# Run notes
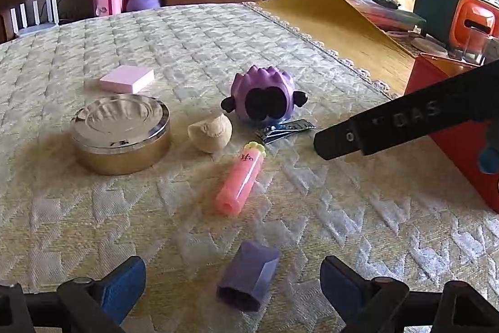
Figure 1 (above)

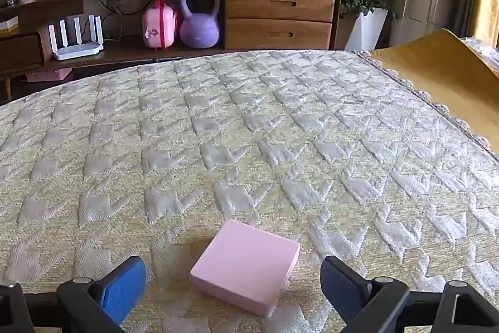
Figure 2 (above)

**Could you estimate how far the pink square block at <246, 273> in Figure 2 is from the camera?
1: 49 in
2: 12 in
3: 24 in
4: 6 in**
4

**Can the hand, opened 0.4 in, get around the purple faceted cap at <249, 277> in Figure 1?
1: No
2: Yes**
1

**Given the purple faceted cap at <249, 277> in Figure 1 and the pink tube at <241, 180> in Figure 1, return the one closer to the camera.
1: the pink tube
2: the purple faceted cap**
2

